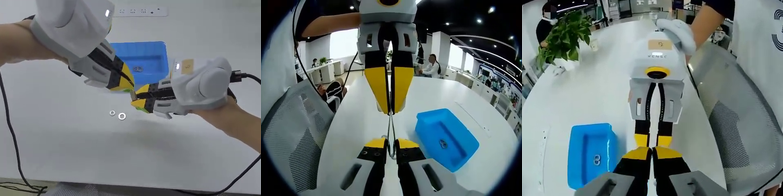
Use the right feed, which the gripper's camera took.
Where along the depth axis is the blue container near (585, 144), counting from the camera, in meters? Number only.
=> 0.241
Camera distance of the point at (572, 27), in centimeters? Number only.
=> 34.8
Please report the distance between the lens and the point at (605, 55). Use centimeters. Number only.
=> 56.8
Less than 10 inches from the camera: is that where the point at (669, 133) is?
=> yes
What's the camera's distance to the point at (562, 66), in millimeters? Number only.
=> 489
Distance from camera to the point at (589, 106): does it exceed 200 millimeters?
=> yes
